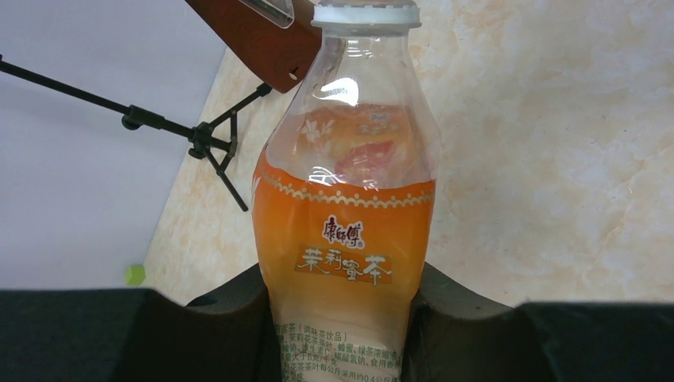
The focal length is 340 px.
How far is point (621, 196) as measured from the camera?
0.223m

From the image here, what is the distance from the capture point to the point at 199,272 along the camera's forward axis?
518mm

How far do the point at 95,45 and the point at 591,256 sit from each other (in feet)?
2.176

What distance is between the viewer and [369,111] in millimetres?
88

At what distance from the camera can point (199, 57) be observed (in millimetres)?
620

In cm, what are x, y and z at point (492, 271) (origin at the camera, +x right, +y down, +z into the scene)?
(11.5, 6.2, 26.1)

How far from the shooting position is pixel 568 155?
247 millimetres

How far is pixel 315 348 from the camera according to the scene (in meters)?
0.084

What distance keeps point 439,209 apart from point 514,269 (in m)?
0.076

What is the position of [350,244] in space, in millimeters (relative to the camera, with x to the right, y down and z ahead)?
(2, 12, 79)

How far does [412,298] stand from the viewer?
0.264ft

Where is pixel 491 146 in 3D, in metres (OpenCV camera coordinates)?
(0.124, -0.037, 0.284)

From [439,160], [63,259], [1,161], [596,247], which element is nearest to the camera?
[596,247]

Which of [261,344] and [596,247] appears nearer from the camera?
[261,344]

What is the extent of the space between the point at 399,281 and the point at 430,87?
0.294 metres

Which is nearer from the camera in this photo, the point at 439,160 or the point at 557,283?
the point at 557,283

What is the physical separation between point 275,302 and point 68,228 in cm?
64.0

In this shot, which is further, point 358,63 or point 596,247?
point 596,247

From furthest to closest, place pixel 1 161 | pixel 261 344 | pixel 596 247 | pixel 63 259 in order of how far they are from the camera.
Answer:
pixel 63 259, pixel 1 161, pixel 596 247, pixel 261 344

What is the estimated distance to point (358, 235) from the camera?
3.11 inches

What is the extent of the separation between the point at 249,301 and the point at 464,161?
0.853ft

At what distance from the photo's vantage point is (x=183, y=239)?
0.573 metres

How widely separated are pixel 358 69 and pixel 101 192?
2.082 ft
